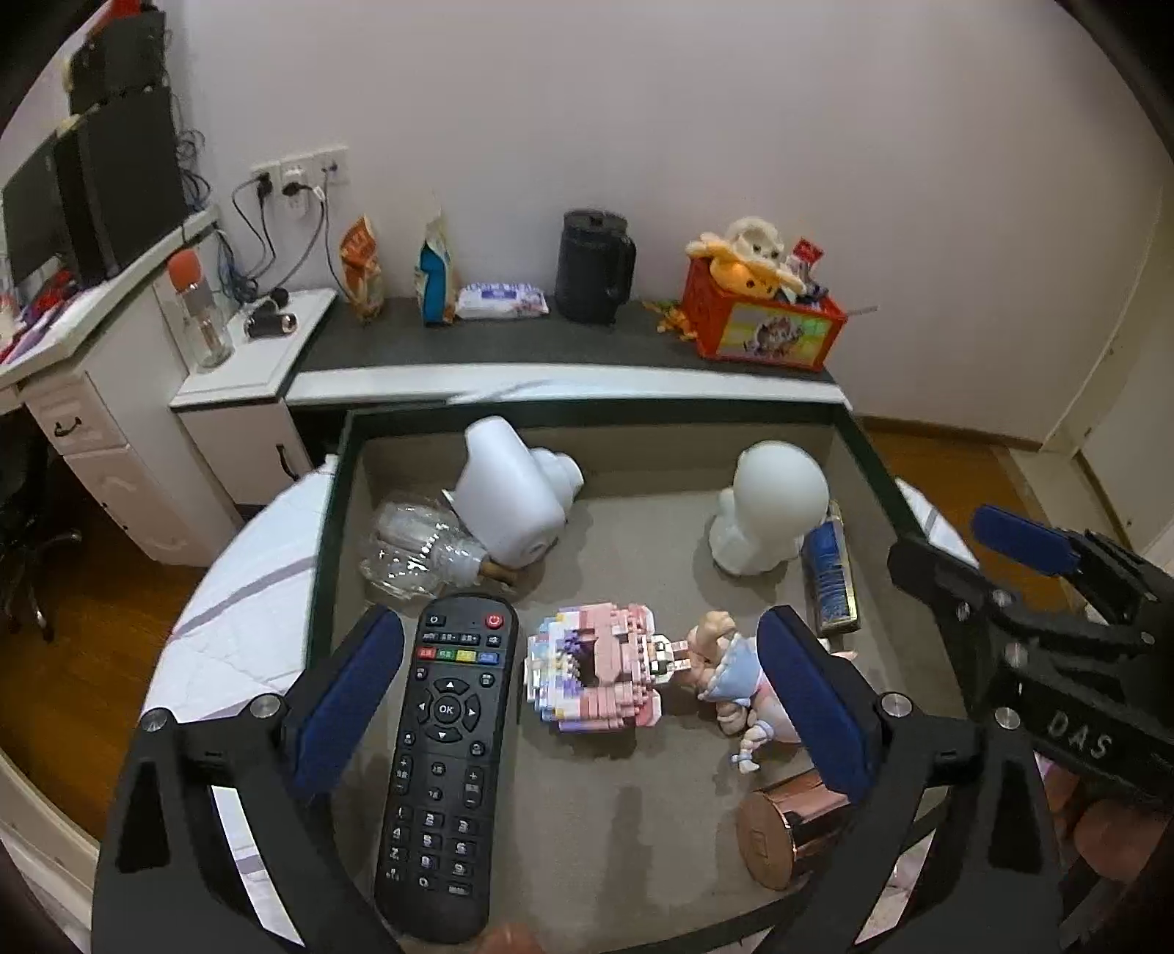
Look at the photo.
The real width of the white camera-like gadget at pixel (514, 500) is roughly 5.0 cm.
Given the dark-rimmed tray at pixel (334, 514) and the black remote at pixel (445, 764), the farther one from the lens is the dark-rimmed tray.
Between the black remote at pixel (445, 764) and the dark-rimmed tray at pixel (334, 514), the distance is 10.8 cm.
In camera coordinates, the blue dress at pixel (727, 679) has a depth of 16.0 cm.
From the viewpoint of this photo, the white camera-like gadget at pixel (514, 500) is 18.5 cm away.
